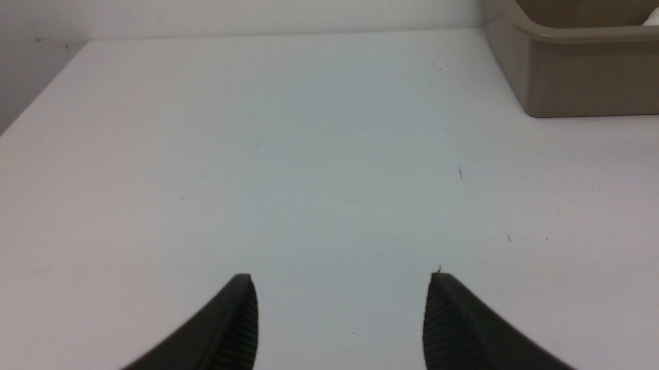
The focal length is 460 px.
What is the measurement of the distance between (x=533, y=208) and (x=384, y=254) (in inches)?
4.62

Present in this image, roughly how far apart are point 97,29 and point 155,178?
1.004 ft

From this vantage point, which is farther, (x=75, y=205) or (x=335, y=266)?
(x=75, y=205)

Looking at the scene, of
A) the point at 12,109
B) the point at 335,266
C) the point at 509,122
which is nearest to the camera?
the point at 335,266

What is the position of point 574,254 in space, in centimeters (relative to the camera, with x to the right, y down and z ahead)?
(15.8, 4.1, 30.3)

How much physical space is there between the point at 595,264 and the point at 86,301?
31.8 cm

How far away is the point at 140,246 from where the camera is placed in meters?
0.32

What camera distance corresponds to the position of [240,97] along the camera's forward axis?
0.46 m

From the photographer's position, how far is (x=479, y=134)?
1.315 feet

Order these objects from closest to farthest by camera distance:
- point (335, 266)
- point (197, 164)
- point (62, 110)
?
point (335, 266)
point (197, 164)
point (62, 110)

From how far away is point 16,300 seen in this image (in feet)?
0.94

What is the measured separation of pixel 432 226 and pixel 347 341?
4.18 inches

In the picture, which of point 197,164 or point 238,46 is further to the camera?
point 238,46

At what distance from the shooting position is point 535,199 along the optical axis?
0.34 meters

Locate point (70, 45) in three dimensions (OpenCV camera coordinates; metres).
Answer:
(-0.324, -0.181, 0.580)

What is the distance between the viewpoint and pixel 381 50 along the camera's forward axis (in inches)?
20.58

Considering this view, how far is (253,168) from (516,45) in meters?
0.24

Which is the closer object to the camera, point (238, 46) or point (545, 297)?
point (545, 297)

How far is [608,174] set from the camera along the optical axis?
1.177ft

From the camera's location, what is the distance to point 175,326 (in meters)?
0.27

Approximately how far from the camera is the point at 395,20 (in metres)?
0.56

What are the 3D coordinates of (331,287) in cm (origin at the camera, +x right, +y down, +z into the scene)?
(0.0, 6.0, 28.8)

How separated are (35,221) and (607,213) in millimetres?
408
